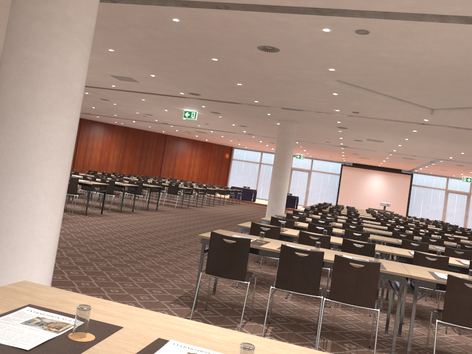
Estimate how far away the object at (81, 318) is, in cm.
191.1
